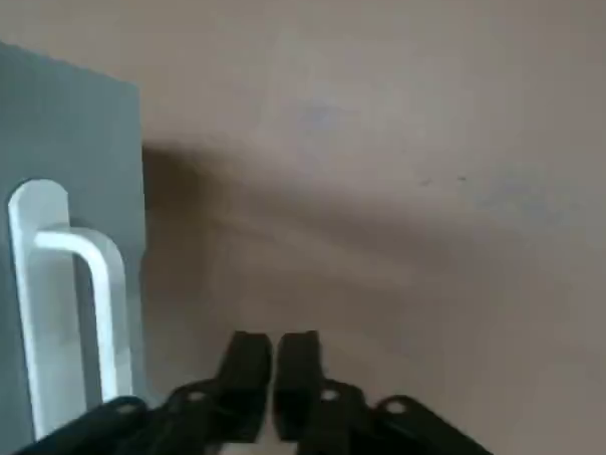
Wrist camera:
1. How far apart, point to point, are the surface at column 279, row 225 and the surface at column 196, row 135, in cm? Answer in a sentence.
That's roughly 12.7 cm.
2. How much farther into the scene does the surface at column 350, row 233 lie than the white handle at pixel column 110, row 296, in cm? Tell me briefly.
Roughly 23.7 cm farther from the camera.
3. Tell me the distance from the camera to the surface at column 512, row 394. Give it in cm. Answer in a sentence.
It's about 40.7 cm away.
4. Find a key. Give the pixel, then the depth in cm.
I can't answer that: there isn't a key in the photo.
